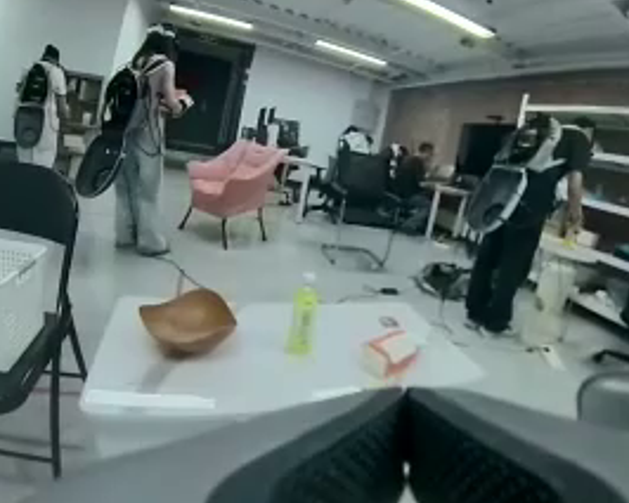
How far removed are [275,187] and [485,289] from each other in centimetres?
350.0

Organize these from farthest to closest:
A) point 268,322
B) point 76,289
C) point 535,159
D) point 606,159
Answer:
point 606,159, point 76,289, point 535,159, point 268,322

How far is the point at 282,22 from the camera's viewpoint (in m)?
4.797

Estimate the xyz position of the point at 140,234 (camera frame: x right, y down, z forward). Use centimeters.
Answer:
(-120.6, -9.7, 245.1)

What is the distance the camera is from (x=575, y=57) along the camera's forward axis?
9.749ft

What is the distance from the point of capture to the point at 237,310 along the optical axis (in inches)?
44.30

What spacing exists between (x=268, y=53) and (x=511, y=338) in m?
5.463

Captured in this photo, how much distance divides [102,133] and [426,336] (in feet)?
7.220

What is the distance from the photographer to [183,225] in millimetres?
3204

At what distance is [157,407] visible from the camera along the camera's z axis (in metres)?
0.690

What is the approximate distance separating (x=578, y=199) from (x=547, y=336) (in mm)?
997

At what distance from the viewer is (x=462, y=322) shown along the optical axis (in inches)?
87.94

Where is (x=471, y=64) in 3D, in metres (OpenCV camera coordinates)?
(2.332, -2.893, 4.639)

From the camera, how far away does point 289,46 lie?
5.237 metres

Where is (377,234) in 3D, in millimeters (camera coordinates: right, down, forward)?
(748, -195, 4242)

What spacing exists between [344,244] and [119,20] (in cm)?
382.8

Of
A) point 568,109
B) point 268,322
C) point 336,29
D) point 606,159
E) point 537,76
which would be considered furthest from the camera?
point 336,29

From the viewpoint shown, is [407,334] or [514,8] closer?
[407,334]

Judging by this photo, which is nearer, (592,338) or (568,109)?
(592,338)

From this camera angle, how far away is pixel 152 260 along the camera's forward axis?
2421mm

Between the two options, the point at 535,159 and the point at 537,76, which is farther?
the point at 537,76

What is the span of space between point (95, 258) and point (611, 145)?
4452 millimetres

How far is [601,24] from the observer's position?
2.285m
